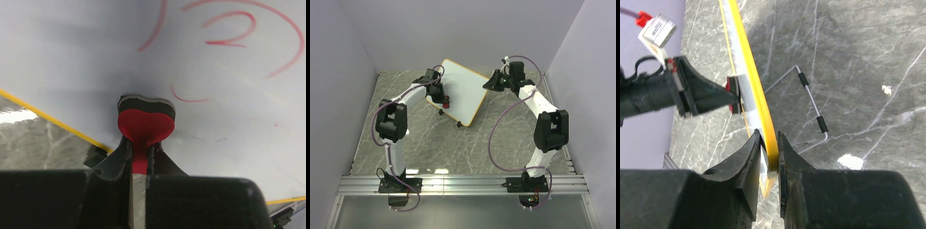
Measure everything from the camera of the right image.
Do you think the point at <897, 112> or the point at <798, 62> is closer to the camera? point at <897, 112>
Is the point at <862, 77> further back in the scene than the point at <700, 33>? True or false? false
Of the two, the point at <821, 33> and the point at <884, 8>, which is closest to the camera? point at <884, 8>
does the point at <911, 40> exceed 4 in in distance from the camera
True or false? true
